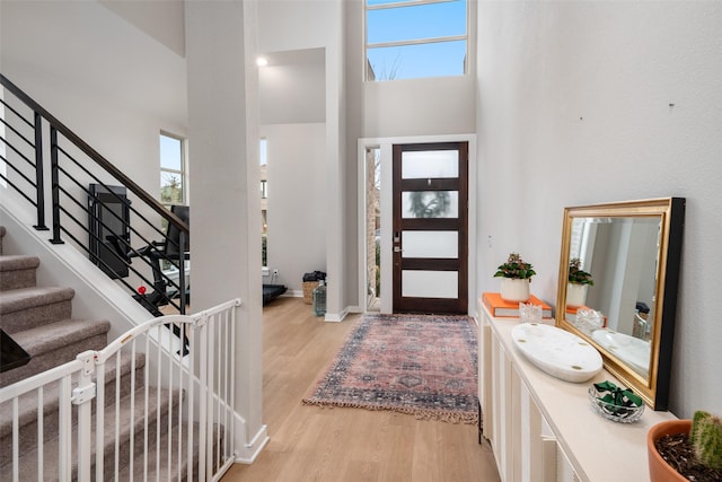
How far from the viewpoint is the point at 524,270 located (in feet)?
5.59

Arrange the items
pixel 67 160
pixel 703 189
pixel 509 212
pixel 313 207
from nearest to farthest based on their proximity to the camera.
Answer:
pixel 703 189
pixel 509 212
pixel 67 160
pixel 313 207

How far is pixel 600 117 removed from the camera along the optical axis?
1.21 metres

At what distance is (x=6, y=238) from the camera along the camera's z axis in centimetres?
207

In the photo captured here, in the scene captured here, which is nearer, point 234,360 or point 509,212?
point 234,360

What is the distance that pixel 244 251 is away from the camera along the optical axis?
1783 mm

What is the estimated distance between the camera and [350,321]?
4.28 meters

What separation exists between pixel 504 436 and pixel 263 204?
5188mm

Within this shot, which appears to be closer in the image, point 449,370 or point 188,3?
point 188,3

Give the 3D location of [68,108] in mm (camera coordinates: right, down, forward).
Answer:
(-3342, -1507, 3994)

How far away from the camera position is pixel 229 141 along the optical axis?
177cm

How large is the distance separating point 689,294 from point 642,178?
0.35m

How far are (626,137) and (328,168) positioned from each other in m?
3.42

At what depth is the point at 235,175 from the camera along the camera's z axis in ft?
5.79

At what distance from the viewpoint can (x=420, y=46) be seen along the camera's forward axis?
4.54 metres

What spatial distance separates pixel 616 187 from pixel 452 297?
3470mm

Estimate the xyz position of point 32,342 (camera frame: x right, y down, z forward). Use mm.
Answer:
(-1504, 464, 1601)

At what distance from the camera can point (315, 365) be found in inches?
119

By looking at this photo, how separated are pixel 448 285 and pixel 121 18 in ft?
14.3

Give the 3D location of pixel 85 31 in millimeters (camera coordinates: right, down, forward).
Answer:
(-2638, -2007, 3346)

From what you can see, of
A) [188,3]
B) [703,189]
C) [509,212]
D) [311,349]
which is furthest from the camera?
[311,349]

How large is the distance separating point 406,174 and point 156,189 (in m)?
3.73

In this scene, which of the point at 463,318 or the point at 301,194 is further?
the point at 301,194
